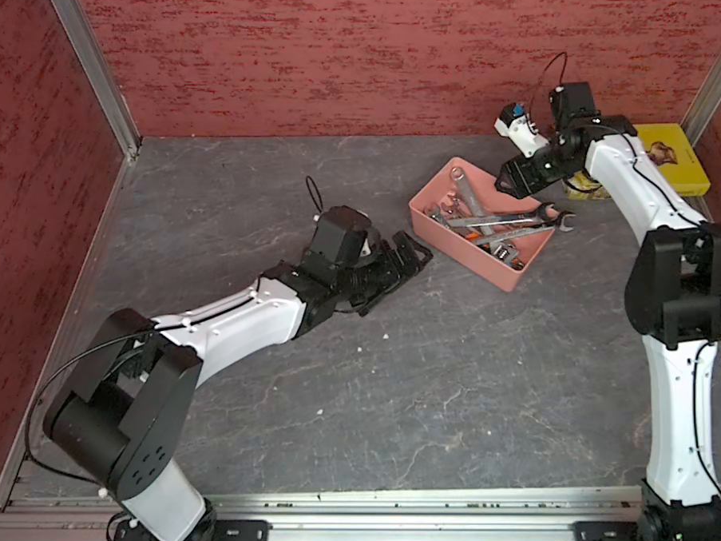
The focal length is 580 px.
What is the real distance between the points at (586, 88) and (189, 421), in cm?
77.3
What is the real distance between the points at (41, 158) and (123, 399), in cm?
61.9
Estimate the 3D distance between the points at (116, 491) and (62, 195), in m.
0.71
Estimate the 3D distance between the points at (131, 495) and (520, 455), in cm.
56.4
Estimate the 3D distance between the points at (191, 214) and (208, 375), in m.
0.64
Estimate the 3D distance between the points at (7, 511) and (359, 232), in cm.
64.0
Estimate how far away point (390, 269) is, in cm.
79.5
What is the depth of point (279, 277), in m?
0.66
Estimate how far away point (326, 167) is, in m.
1.19
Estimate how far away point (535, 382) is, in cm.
90.8
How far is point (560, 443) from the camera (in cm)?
84.9
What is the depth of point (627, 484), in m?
0.82
